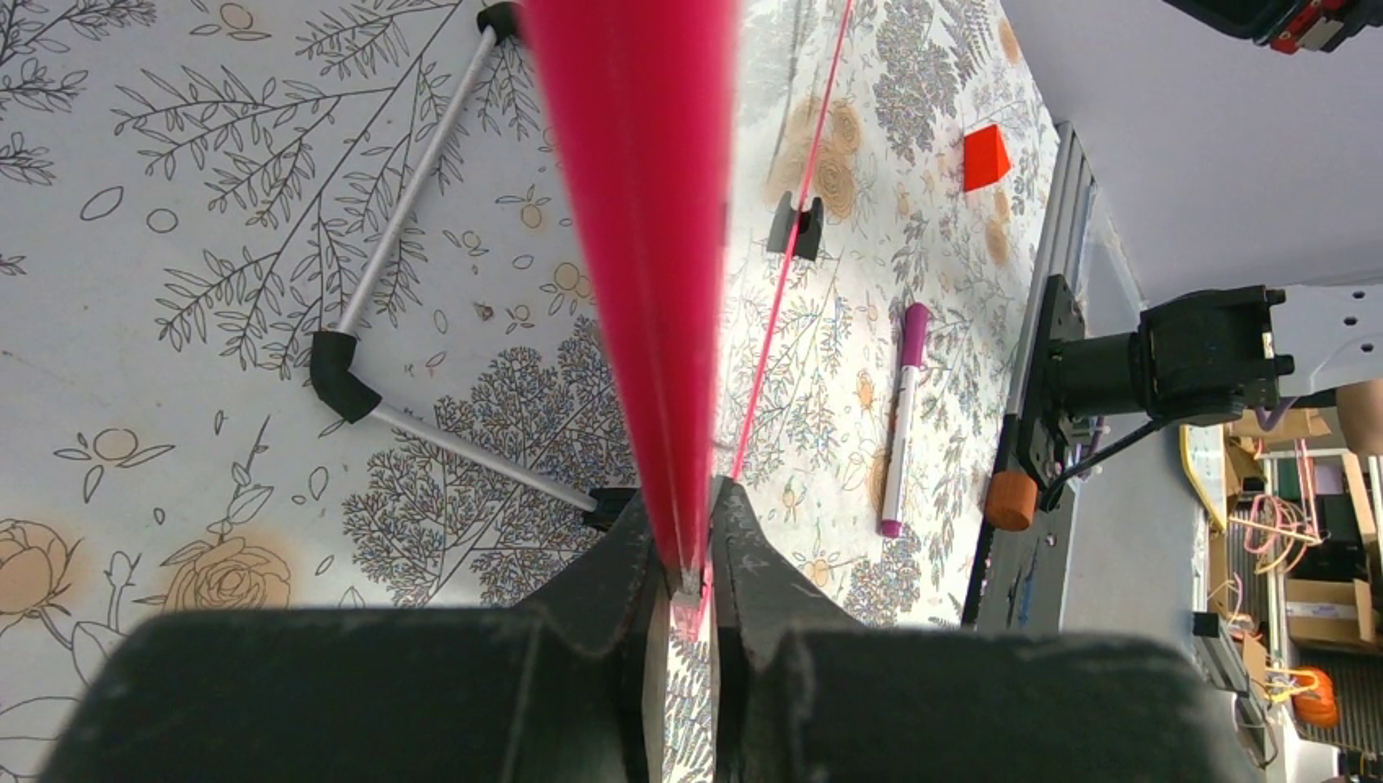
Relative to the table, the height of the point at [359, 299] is 0 mm.
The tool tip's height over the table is 96 mm.
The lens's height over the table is 206 mm.
